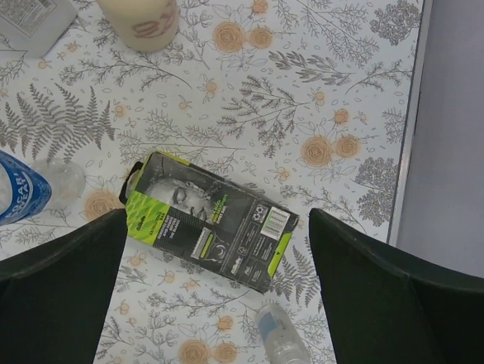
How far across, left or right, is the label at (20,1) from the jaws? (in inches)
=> Left: 7.4 in
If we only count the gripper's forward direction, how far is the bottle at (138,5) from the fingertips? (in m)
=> 0.221 m
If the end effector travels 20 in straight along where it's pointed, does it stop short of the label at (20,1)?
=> No
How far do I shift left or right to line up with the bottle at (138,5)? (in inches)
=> Left: 2.9 in
